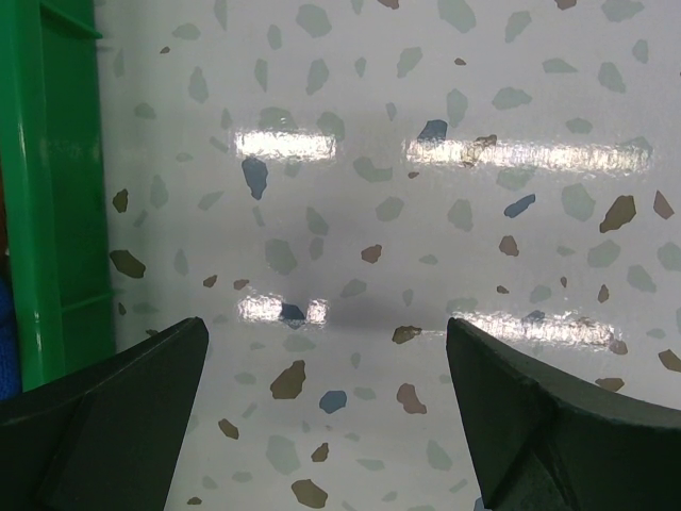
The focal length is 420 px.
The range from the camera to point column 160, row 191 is 0.213 meters.
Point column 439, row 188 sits 0.200 meters from the camera.
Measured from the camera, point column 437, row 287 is 0.207 meters away.
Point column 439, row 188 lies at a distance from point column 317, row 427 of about 0.141 meters.
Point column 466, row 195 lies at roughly 0.200 meters from the camera.
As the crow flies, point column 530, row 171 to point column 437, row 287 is 0.070 meters.
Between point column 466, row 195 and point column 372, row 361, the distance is 0.096 meters.
